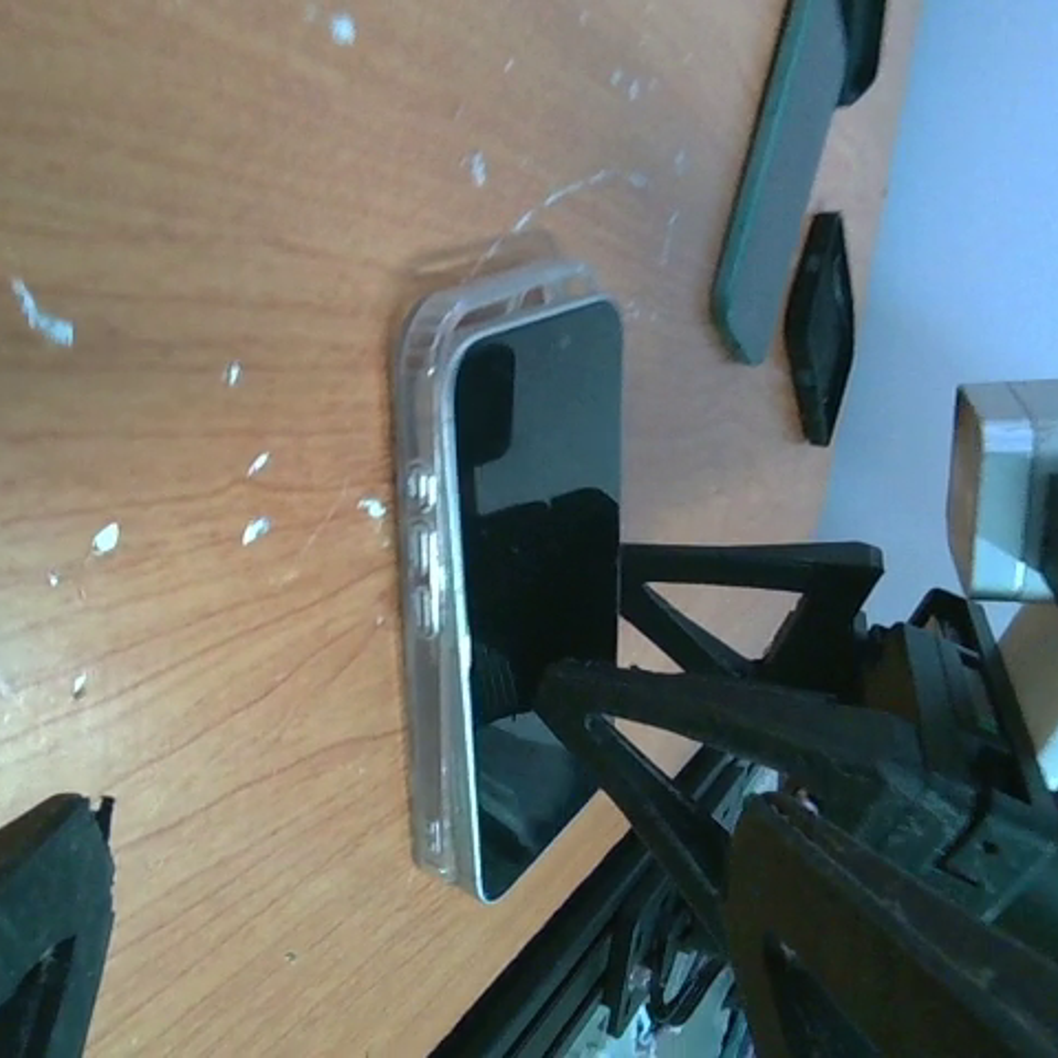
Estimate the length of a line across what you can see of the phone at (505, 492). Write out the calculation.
Physical size: about 15.9 cm
Edges: (500, 896), (509, 272)
Size in pixels = sqrt((509 - 500)^2 + (896 - 272)^2) = 624 px
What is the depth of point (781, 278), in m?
0.380
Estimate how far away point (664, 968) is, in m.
0.425
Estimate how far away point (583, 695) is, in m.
0.203
